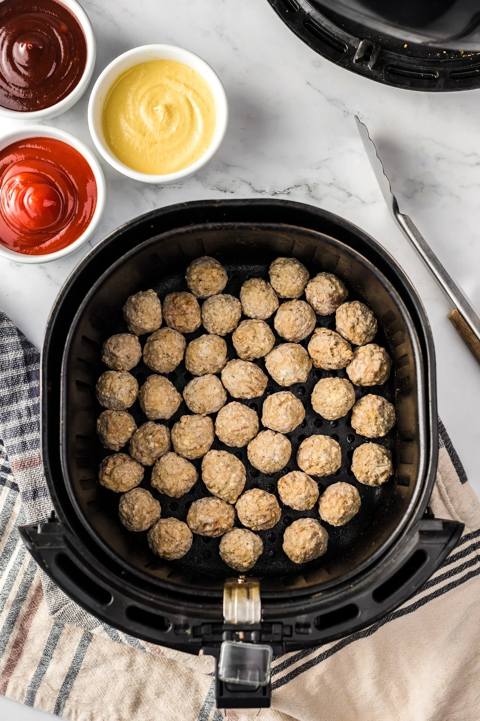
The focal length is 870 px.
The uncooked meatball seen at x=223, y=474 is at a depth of 0.554 m.
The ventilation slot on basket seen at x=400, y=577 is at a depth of 0.501 m.
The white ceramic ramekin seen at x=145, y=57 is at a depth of 0.559 m.
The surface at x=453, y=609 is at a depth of 0.596 m.
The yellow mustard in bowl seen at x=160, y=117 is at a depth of 0.558 m.
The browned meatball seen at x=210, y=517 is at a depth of 0.552 m.
